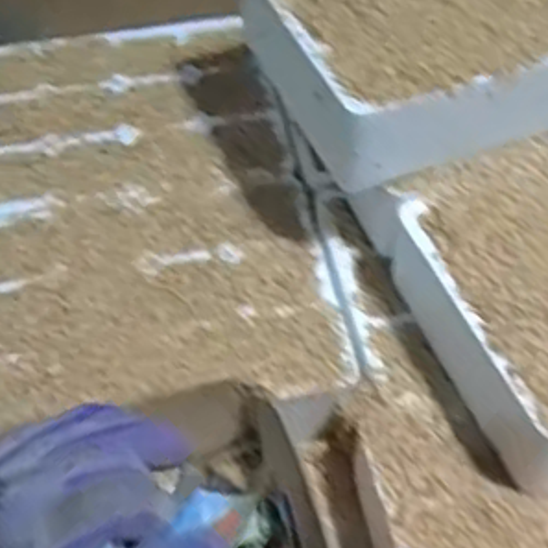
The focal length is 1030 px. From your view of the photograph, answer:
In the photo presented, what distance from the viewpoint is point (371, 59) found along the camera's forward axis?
615 millimetres

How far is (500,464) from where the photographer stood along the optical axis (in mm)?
617

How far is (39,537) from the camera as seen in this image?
1.057 ft

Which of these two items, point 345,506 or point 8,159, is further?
point 8,159

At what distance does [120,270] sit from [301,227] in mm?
131

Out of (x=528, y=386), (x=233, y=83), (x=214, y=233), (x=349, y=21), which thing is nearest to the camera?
(x=528, y=386)

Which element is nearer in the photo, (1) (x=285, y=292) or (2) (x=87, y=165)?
(1) (x=285, y=292)

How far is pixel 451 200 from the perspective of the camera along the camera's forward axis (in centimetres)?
65.1

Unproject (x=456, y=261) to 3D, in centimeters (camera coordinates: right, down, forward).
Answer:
(11.2, -0.8, 62.7)

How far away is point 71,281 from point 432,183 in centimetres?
24.9

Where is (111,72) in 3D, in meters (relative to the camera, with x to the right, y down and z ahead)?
(-0.131, -0.163, 0.822)

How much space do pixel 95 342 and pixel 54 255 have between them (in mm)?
81

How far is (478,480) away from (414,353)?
0.313 feet

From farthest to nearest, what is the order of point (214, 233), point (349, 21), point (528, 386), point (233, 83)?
1. point (233, 83)
2. point (214, 233)
3. point (349, 21)
4. point (528, 386)

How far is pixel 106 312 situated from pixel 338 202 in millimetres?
188

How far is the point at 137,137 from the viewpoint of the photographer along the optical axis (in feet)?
2.575

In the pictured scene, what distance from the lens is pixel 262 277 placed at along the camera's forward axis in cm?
70.2

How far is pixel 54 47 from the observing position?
0.832m

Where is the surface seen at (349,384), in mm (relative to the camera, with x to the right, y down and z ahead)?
(48, 70, 657)

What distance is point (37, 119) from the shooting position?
0.797 meters

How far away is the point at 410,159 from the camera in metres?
0.646

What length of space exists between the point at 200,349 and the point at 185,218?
0.110 meters

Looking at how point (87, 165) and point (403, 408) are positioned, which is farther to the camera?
point (87, 165)
